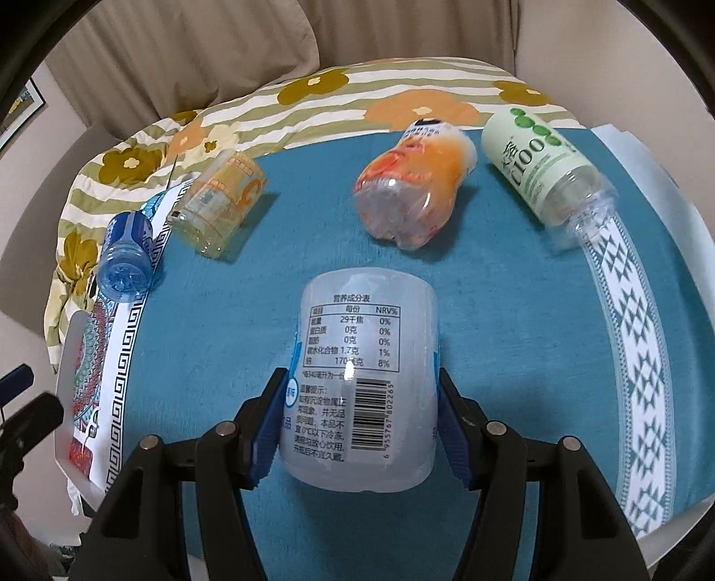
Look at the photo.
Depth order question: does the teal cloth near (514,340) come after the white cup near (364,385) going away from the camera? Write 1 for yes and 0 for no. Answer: 1
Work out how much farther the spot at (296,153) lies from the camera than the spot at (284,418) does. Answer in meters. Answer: 0.169 m
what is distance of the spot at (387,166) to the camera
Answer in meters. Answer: 0.135 m
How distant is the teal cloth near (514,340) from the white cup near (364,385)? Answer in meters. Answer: 0.107 m
